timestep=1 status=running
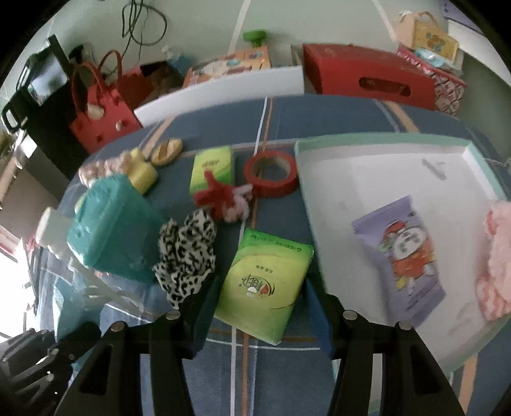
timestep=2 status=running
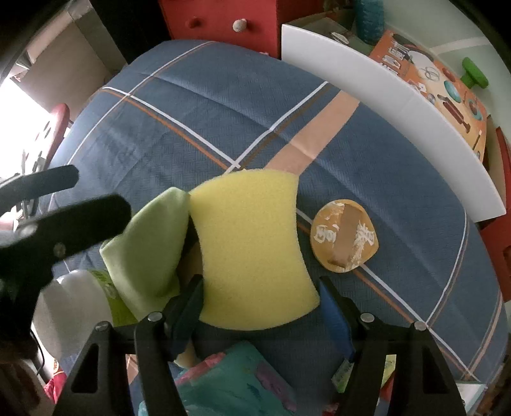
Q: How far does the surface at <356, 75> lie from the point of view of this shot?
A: The distance between the lens and the surface at <356, 75> is 16.5 centimeters.
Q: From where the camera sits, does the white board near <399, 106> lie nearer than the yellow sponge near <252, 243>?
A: Nope
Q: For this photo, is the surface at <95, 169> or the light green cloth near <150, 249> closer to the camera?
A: Weighing the surface at <95, 169> against the light green cloth near <150, 249> for camera distance, the nearer is the light green cloth near <150, 249>.
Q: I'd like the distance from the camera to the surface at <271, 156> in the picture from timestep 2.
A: The distance from the camera to the surface at <271, 156> in the picture from timestep 2 comes out to 15.3 centimeters.
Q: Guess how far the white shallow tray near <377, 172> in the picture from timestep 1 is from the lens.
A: The white shallow tray near <377, 172> in the picture from timestep 1 appears at a camera distance of 17.7 centimeters.
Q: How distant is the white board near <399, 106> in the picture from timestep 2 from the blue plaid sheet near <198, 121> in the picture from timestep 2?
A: Between the blue plaid sheet near <198, 121> in the picture from timestep 2 and the white board near <399, 106> in the picture from timestep 2, the distance is 22.9 centimeters.
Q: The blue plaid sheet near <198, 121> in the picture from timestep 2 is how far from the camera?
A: The blue plaid sheet near <198, 121> in the picture from timestep 2 has a depth from the camera of 16.1 centimeters.
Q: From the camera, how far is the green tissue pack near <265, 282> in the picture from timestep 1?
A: The green tissue pack near <265, 282> in the picture from timestep 1 is at a depth of 11.4 centimeters.
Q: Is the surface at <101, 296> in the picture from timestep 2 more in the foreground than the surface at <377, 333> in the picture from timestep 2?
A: Nope
